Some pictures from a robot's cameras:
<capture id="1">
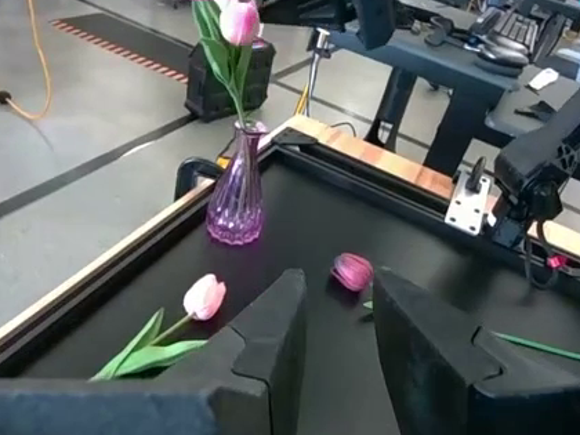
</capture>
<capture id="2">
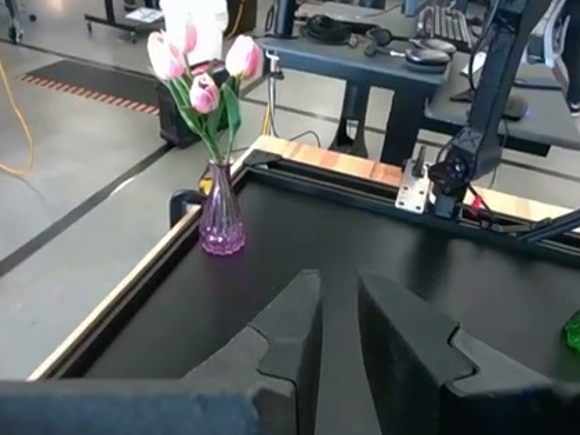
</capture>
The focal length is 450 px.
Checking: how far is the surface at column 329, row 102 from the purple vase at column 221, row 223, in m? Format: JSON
{"value_m": 2.77}
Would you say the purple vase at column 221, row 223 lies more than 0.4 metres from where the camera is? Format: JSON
{"value": true}
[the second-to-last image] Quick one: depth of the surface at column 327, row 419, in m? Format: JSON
{"value_m": 0.39}
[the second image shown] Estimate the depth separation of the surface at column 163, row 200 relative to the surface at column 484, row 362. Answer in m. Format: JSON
{"value_m": 2.12}
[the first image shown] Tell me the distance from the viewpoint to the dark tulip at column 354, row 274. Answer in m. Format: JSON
{"value_m": 0.50}
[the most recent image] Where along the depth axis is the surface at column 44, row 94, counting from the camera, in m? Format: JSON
{"value_m": 3.05}
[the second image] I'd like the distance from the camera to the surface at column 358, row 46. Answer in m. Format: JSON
{"value_m": 1.11}
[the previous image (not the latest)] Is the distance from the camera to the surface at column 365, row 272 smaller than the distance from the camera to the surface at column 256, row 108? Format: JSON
{"value": true}
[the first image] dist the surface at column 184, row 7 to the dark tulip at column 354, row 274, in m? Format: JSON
{"value_m": 4.03}
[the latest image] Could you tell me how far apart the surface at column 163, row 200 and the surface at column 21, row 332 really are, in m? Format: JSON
{"value_m": 0.86}
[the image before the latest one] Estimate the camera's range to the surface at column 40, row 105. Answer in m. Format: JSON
{"value_m": 2.27}
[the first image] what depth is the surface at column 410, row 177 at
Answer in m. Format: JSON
{"value_m": 0.75}
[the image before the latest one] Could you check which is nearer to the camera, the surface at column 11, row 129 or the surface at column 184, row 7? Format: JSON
{"value": "surface at column 11, row 129"}
